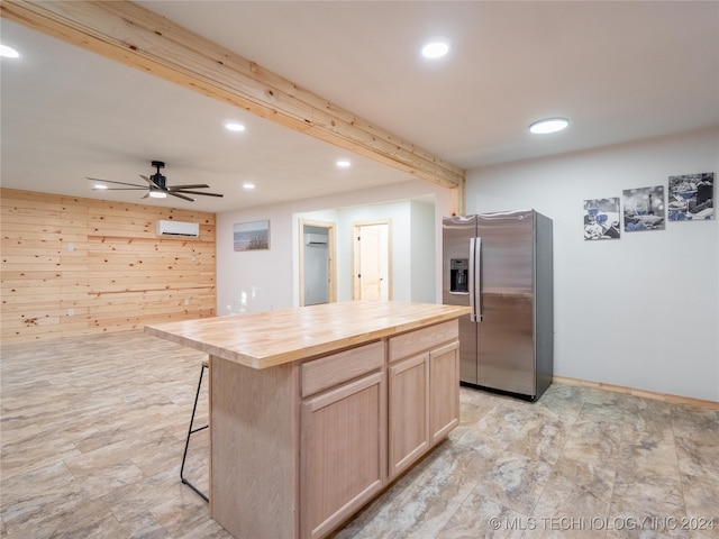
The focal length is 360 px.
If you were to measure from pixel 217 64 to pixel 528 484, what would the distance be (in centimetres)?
290

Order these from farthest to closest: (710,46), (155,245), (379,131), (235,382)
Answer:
(155,245) → (379,131) → (710,46) → (235,382)

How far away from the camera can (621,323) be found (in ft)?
11.6

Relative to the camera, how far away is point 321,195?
6020mm

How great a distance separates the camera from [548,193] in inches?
153

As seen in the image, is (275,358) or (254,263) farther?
(254,263)

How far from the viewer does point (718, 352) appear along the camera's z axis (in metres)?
3.11

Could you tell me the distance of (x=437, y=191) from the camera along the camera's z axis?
4648mm

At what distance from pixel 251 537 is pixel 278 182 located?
14.1ft

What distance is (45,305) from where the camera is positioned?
585 cm

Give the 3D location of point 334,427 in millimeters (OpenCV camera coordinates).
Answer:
(-112, 698, 1579)

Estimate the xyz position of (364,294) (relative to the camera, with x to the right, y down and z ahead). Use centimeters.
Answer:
(10, 52, 734)

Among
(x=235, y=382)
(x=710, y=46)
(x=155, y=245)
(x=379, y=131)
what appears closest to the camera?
(x=235, y=382)

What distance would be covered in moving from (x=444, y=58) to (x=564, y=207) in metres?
2.52

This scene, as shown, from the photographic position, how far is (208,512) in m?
1.85

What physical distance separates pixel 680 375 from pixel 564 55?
10.1 ft

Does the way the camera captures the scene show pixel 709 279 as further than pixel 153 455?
Yes

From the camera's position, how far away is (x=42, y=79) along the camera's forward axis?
2.21 metres

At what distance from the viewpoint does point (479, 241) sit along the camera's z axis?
3.50 metres

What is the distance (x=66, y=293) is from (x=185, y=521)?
5.99m

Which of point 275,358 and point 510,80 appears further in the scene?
point 510,80

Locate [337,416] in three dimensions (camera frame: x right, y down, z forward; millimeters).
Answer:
(-98, 655, 1594)

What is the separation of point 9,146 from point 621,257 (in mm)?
6124
